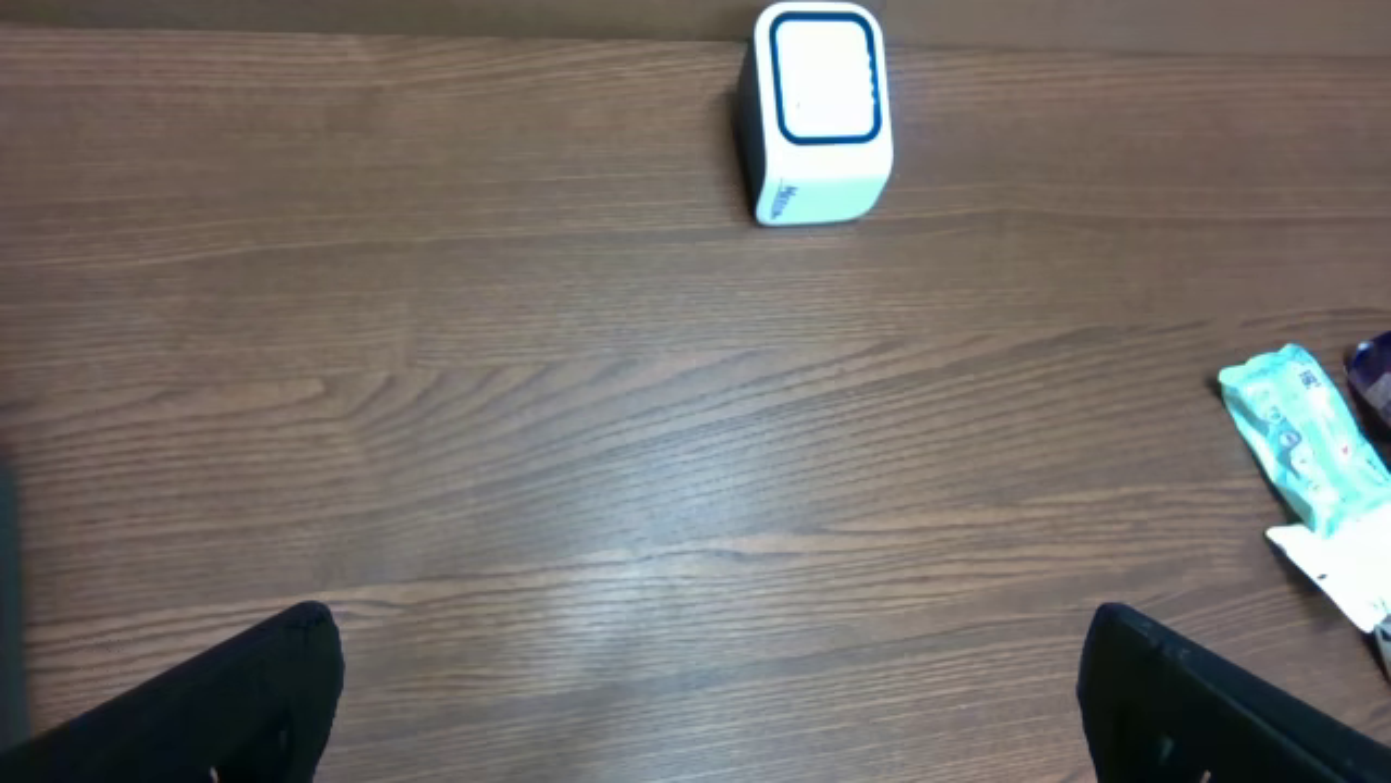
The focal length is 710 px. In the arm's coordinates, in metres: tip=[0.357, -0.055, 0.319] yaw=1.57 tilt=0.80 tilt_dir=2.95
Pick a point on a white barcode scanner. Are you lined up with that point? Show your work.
White barcode scanner: pixel (813, 79)
Where the gripper would land if lowered straight down: (586, 635)
Offset right in the picture ≈ 0.121 m
Offset up in the picture ≈ 0.336 m
Picture right, in the arm's axes = (cos(yaw), sin(yaw)) = (cos(1.57), sin(1.57)) = (0.001, 1.000)
Picture up, in the arm's axes = (-sin(yaw), cos(yaw)) = (-1.000, 0.001)
Move = offset right * picture right + offset up * picture up = 0.121 * (0.001, 1.000) + 0.336 * (-1.000, 0.001) = (-0.336, 0.121) m
Goal = tip + move = (0.357, -0.055) + (-0.336, 0.121) = (0.021, 0.066) m
Length of the move = sqrt((-0.336)^2 + 0.121^2) = 0.357 m
Lined up (within 0.02 m)? 0.357 >= 0.02, so no
